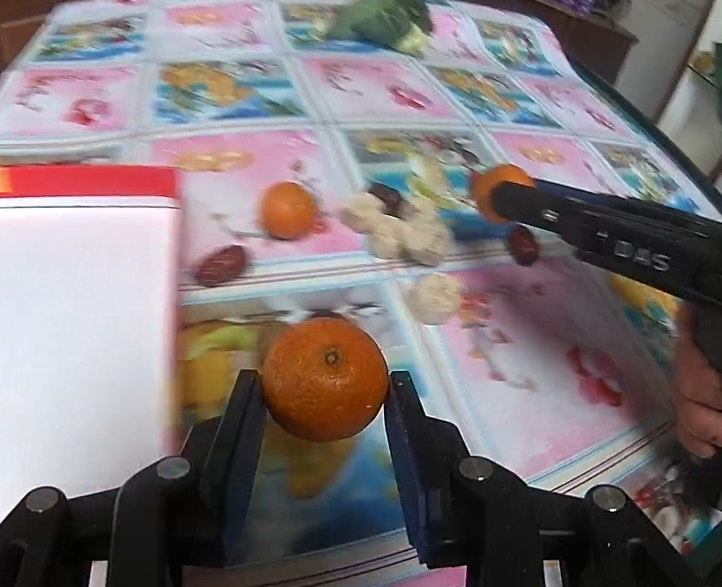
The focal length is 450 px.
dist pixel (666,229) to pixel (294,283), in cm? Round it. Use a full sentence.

Between pixel (666,229) and pixel (294,283), the distance is 18 cm.

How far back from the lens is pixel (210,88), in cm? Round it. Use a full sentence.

The picture puts pixel (210,88) at a depth of 35 cm.

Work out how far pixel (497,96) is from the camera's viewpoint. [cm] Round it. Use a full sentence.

The depth of pixel (497,96) is 46 cm.

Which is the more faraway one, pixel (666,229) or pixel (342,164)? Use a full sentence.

Of the pair pixel (666,229) and pixel (342,164), the one farther out is pixel (342,164).

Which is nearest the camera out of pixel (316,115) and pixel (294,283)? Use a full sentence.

Depth-wise, of pixel (316,115) and pixel (294,283), the nearer is pixel (294,283).

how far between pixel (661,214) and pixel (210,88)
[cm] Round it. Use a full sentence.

Taking depth into account, pixel (661,214) and pixel (210,88) are 36 cm apart.

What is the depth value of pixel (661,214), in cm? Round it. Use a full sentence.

Looking through the camera, pixel (661,214) is about 20 cm away.

